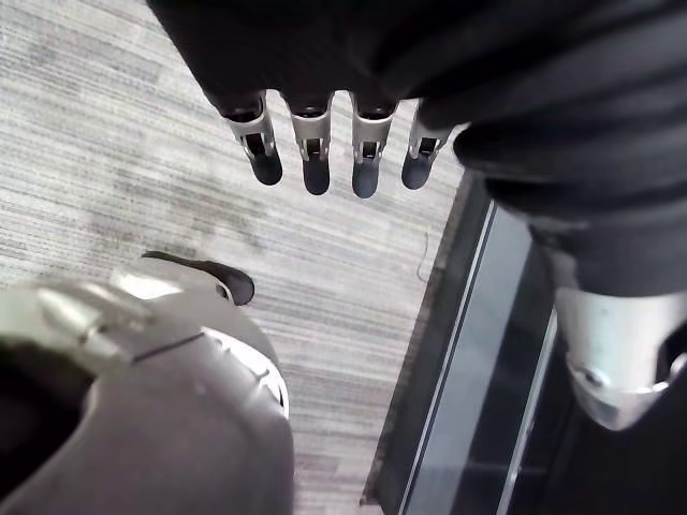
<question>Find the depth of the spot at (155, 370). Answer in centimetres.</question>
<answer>11.3</answer>
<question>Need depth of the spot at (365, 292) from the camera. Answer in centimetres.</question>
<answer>66.4</answer>
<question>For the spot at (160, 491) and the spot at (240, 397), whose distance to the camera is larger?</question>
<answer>spot at (240, 397)</answer>
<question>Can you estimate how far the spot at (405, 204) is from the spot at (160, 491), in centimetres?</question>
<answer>64.5</answer>
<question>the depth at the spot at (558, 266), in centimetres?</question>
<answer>8.1</answer>
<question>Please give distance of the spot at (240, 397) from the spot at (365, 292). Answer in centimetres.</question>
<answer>53.6</answer>
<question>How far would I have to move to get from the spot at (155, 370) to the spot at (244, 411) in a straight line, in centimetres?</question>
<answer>3.8</answer>
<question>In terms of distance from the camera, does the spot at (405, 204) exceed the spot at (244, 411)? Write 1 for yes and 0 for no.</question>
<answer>1</answer>
